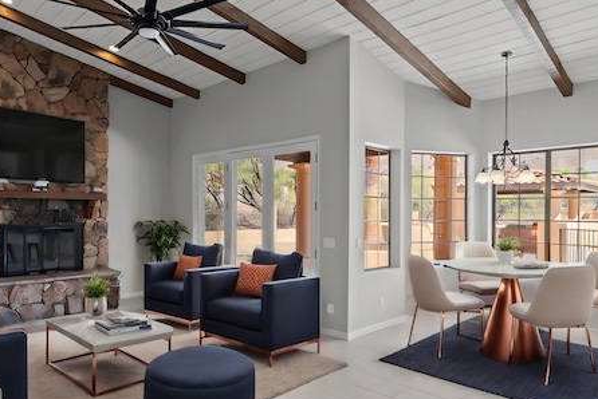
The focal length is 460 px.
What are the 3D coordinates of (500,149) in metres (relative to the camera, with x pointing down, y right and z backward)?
(-0.64, 2.63, -6.30)

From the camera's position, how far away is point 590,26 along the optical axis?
438cm

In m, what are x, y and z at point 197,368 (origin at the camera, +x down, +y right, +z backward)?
(0.97, -0.58, -2.54)

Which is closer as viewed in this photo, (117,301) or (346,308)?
(346,308)

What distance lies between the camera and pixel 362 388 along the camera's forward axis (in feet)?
11.3

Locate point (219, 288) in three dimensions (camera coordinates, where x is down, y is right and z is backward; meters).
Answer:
(0.89, -0.80, -4.48)

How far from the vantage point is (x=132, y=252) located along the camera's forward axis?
6881mm

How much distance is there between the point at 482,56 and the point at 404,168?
4.75 feet

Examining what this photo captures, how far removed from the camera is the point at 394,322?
5.51 metres

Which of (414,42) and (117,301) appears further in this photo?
(117,301)

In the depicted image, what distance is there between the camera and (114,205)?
669cm

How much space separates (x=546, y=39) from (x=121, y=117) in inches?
215

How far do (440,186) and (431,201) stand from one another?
0.26 metres

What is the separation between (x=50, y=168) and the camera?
583 centimetres

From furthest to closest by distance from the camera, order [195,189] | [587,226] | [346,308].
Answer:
[195,189]
[587,226]
[346,308]

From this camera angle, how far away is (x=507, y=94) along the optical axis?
20.1 feet

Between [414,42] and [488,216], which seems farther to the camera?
[488,216]

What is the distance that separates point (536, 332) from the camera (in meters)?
4.32

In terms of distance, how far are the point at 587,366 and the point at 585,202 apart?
7.96ft

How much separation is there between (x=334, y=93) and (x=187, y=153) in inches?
117

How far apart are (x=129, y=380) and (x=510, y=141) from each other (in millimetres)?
5335

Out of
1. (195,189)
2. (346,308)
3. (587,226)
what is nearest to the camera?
(346,308)

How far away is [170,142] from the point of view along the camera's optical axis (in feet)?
24.3
